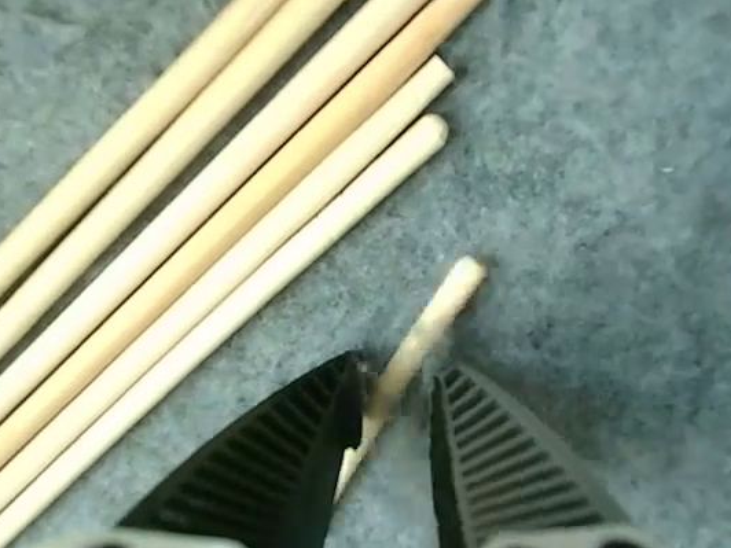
Quick check: how far is pixel column 526, row 44 from pixel column 183, row 15, in cm? Answer: 5 cm
What's the z-distance of pixel column 526, row 44 from the camera, in cm? Answer: I'd say 9 cm.
Can you tell how far pixel column 117, row 452 is from the camera, in cm? Answer: Pixel column 117, row 452 sits about 13 cm away.
Where along the depth axis is pixel column 654, row 195, counting from the camera, in cm? Answer: 11 cm.
Find the distance between pixel column 194, row 297 and the camera. (in cm) Answer: 11 cm or so.
Using depth, how far is pixel column 654, row 195 from pixel column 117, row 452, in cm? Answer: They're about 12 cm apart.
Depth to pixel column 183, row 15, please. (in cm) Answer: Somewhere near 9 cm.
